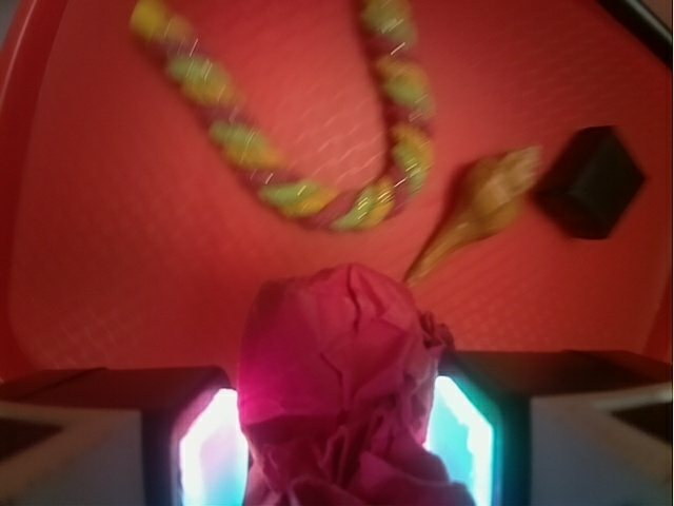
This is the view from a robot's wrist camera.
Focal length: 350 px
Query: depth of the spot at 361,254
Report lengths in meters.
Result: 0.171 m
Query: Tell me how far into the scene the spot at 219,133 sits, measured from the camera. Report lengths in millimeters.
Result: 141 mm
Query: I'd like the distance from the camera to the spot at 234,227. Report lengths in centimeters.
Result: 16.0 cm
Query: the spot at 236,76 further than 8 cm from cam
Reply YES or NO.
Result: YES
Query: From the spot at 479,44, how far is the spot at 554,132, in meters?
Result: 0.061 m
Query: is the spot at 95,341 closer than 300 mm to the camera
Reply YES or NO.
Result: YES
